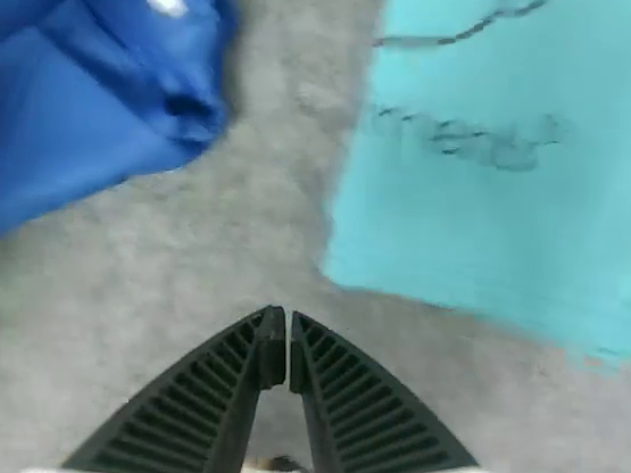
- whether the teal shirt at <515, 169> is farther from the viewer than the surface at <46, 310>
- No
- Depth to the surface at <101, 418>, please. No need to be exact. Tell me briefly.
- Somewhere near 26 centimeters.
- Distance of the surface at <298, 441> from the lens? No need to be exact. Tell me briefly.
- Estimated at 27 centimeters.
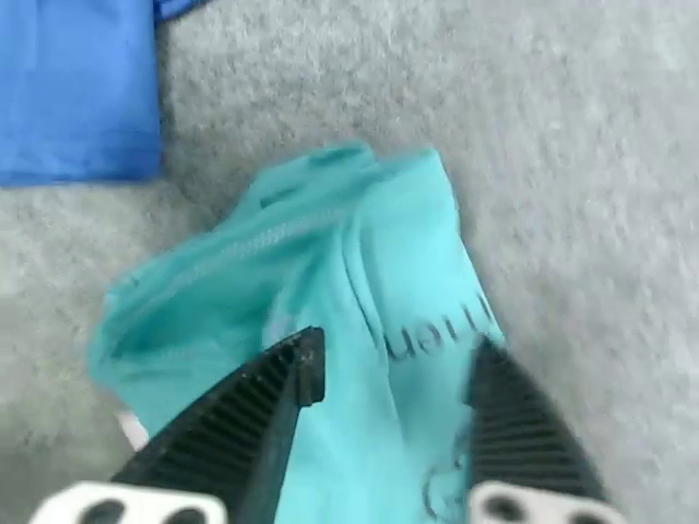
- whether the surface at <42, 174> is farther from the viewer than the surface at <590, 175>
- No
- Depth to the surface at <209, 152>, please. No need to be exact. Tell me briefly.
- Somewhere near 20 centimeters.
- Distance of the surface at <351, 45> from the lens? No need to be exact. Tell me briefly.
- Estimated at 21 centimeters.
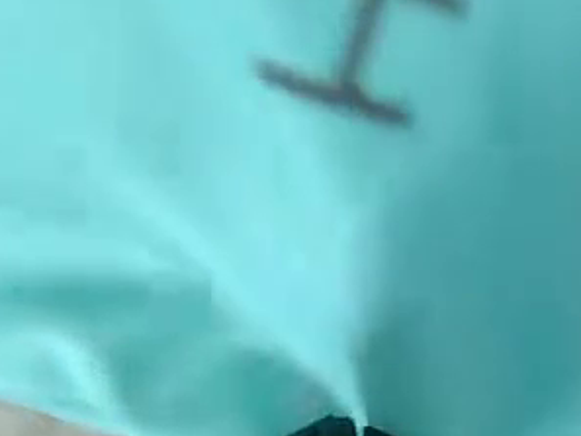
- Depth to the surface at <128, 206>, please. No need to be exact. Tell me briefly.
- Somewhere near 14 centimeters.
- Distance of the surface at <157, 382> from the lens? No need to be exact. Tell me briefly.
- Estimated at 15 centimeters.
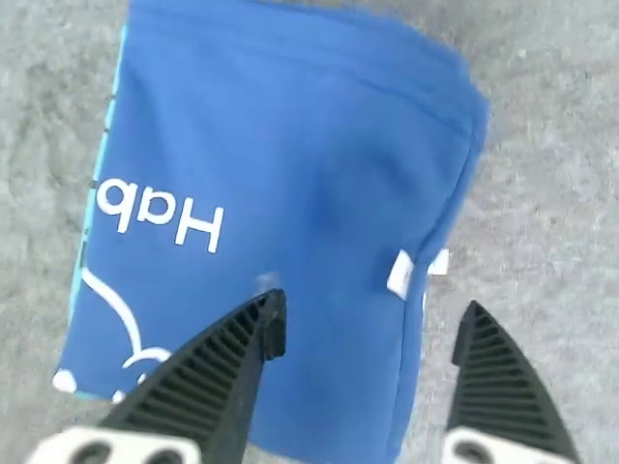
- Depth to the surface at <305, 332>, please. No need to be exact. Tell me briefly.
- Somewhere near 20 centimeters.
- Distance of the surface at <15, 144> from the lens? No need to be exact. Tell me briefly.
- Estimated at 22 centimeters.
